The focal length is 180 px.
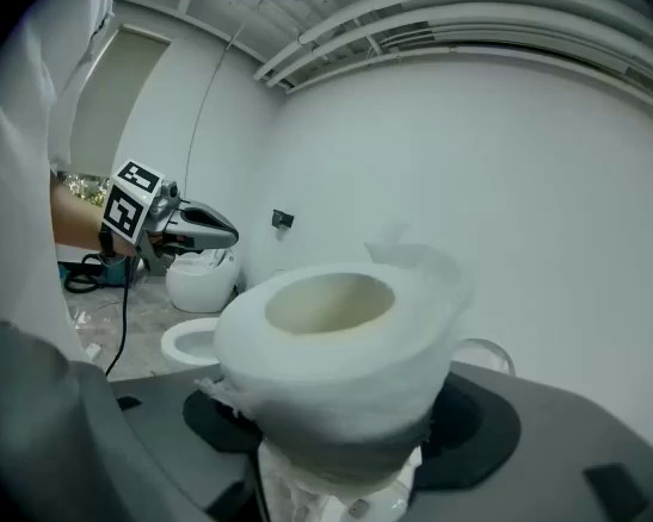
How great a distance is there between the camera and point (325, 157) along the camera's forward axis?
4.189 feet

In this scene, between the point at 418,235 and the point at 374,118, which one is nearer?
the point at 418,235

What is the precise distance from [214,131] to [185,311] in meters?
1.961

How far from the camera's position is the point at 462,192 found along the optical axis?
2.078 feet

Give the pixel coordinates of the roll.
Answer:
(338, 341)

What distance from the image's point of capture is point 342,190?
112.2 cm

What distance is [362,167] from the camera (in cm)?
102.9

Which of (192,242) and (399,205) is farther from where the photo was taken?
(399,205)

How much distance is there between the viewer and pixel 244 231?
2.094 meters

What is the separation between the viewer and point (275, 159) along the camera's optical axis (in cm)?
182.0

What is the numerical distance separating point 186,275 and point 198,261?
15.94 inches

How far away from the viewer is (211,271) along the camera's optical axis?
146.6 cm

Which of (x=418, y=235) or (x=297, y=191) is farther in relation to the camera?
(x=297, y=191)

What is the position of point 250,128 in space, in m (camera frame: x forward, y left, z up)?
(1.921, 0.986, 1.663)

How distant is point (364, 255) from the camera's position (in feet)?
3.166

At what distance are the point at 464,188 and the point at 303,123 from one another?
5.399 ft

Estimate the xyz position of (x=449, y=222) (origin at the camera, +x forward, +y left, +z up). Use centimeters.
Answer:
(67.0, -52.7, 17.3)

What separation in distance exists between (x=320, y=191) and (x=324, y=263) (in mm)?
533
